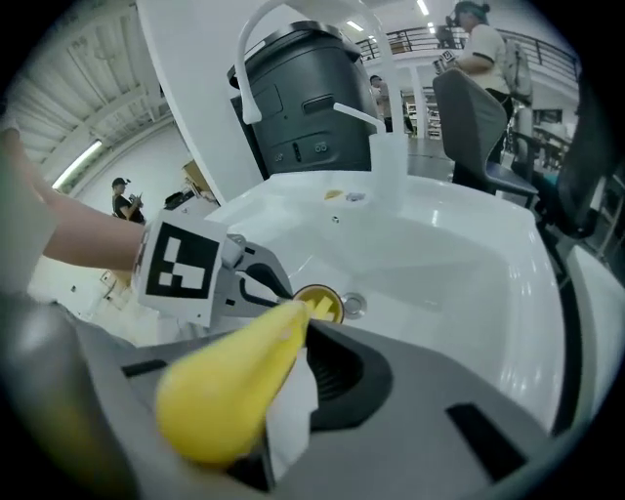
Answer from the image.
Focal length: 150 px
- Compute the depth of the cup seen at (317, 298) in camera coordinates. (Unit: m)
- ~0.209 m
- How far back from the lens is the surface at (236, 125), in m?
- ~0.544 m
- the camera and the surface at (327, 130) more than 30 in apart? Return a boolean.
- false
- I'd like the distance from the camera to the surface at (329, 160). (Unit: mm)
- ~542 mm
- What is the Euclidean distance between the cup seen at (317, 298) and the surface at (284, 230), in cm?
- ~19.7 cm
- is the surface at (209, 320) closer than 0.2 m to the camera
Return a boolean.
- true
